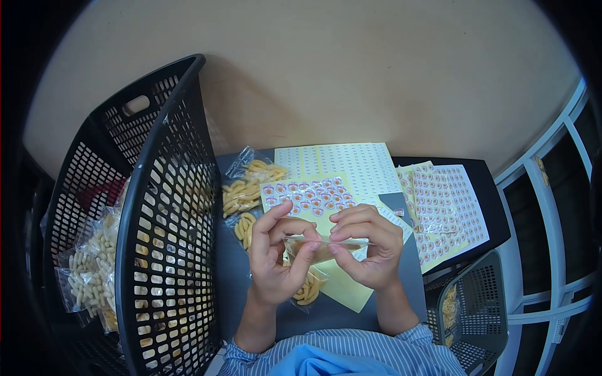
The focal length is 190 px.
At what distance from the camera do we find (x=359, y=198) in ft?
1.49

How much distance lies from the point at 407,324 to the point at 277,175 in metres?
0.42

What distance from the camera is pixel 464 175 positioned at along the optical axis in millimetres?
598

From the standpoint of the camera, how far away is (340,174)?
484mm

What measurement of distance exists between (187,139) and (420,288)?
0.55 meters

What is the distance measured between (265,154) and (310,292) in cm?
35.3

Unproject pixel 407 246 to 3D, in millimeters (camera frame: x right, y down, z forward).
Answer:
(231, 117, 412)

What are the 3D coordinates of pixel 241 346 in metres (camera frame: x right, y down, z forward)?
(-0.115, 0.243, 0.230)

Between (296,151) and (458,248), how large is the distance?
0.58m

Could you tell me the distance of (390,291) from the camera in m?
0.21

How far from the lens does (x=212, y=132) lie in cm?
41.9

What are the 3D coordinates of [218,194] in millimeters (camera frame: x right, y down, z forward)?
(-226, -8, 432)

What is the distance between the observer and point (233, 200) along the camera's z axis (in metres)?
0.41

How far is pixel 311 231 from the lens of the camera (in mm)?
179

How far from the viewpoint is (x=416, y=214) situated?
51.4cm

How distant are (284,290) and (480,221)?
0.75 metres

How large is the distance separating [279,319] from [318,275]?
0.410ft

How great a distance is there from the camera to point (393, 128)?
51.0 centimetres
